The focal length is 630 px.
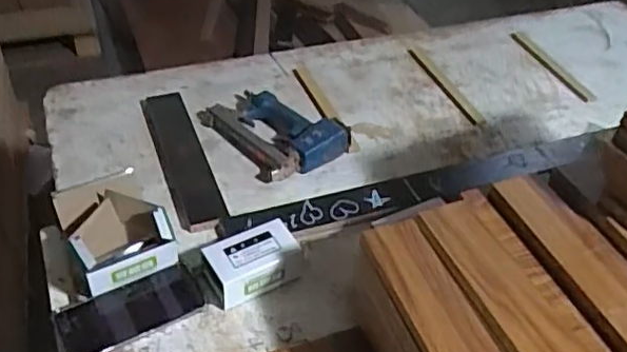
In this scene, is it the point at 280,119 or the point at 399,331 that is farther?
the point at 280,119

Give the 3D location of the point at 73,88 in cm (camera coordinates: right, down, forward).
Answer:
(-38.7, -14.1, 101.8)

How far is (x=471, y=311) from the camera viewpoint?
1.890 ft

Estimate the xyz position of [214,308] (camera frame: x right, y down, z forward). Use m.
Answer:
(-0.118, 0.157, 0.749)

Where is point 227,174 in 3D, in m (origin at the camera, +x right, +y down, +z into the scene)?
(-0.127, -0.002, 0.930)

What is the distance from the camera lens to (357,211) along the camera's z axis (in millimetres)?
884

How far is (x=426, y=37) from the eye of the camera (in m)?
1.282

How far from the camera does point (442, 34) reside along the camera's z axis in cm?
128.7

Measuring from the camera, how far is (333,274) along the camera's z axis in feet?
2.615

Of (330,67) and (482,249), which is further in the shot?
(330,67)

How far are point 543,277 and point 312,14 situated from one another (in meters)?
2.091

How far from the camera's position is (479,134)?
3.484 feet

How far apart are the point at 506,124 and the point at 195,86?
0.536 m

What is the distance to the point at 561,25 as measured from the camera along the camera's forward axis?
1.377m

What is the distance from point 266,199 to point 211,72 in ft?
1.022

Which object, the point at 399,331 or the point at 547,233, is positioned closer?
the point at 399,331

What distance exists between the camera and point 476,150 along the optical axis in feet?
3.384

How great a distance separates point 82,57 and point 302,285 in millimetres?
1768

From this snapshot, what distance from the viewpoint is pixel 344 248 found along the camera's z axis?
823mm

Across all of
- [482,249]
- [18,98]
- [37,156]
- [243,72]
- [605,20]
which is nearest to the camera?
[482,249]

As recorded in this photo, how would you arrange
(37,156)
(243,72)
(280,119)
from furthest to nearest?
(37,156) > (243,72) > (280,119)

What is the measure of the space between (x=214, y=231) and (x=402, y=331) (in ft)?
1.072

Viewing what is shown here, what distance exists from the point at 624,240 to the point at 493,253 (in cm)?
14.1
